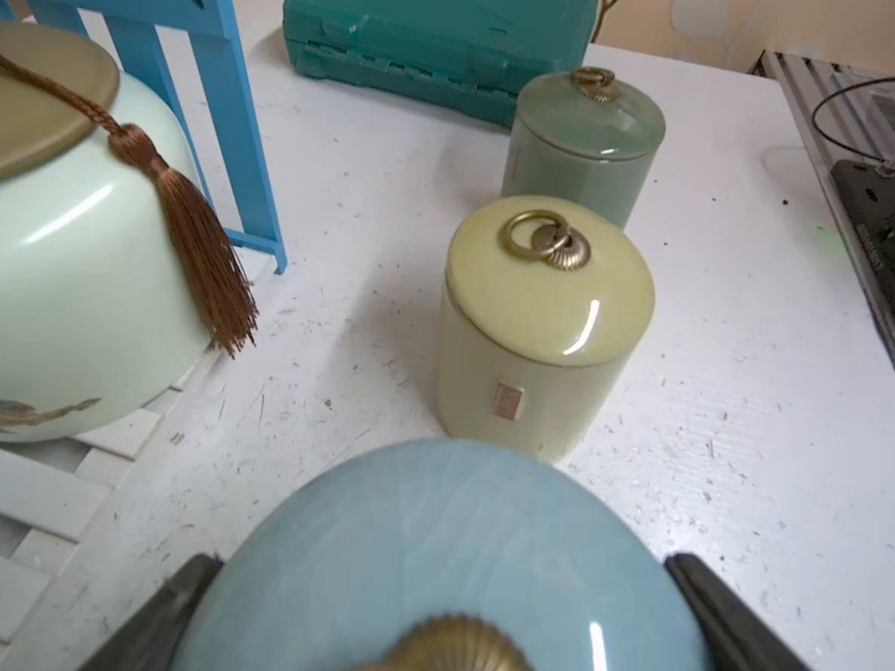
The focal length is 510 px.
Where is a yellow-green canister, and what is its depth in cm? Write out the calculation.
Location: (545, 321)
Endpoints: (441, 298), (632, 354)
Size in pixels = sqrt((632 - 441)^2 + (354 - 298)^2) = 199 px
True size: about 6.9 cm
Depth = focal length * true size / size in pixels = 510 * 6.9 / 199 = 17.7 cm
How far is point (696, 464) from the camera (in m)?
0.24
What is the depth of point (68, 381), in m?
0.18
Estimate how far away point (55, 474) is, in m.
0.19
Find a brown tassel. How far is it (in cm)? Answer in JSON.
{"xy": [198, 249], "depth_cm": 19.3}
